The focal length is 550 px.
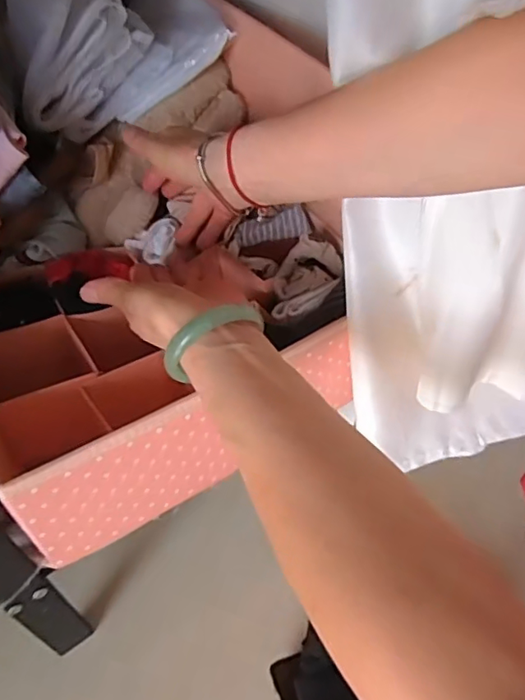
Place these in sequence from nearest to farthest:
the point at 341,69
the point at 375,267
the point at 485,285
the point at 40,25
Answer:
the point at 341,69, the point at 485,285, the point at 375,267, the point at 40,25

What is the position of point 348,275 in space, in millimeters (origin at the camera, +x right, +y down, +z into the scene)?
(62, -54, 389)

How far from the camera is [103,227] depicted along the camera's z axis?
515mm

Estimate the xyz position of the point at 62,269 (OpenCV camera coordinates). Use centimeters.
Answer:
(-17.1, -7.1, 47.3)

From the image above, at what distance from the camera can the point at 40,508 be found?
0.36 meters

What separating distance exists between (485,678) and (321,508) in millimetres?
79

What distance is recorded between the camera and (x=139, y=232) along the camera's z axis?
1.701 feet

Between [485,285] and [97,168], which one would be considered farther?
[97,168]

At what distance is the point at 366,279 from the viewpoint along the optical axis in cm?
39.2

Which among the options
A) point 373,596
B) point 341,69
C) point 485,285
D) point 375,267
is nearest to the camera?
point 373,596

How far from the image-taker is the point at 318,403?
30.0 cm

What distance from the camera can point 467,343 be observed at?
360 millimetres

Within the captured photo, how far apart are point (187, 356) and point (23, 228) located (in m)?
0.28

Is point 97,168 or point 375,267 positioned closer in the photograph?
point 375,267

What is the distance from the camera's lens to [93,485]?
0.37 metres

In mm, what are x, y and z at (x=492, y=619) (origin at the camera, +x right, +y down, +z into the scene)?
(82, 95, 206)

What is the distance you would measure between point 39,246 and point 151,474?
9.05 inches

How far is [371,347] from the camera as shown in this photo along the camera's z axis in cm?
40.7

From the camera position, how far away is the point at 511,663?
0.19 metres

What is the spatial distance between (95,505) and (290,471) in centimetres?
18.9

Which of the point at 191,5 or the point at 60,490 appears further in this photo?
the point at 191,5

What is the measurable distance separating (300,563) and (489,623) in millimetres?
74

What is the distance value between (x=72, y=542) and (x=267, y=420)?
0.677 feet
